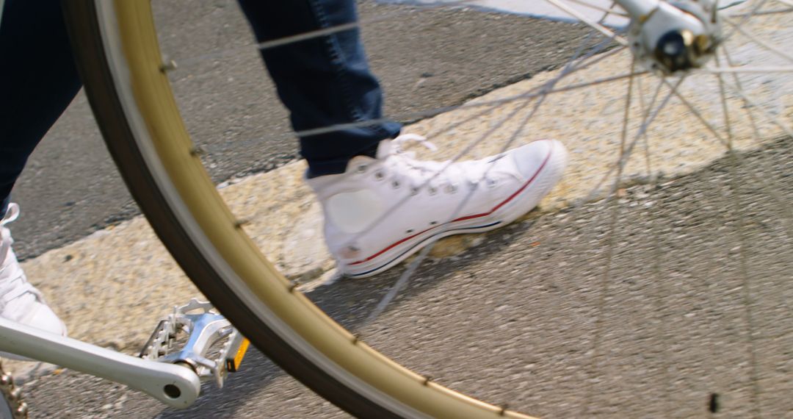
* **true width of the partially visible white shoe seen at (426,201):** 0.1 m
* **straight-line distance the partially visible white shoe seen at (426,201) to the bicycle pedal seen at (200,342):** 0.3 m
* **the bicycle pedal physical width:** 0.1 m
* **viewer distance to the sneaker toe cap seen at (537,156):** 1.4 m
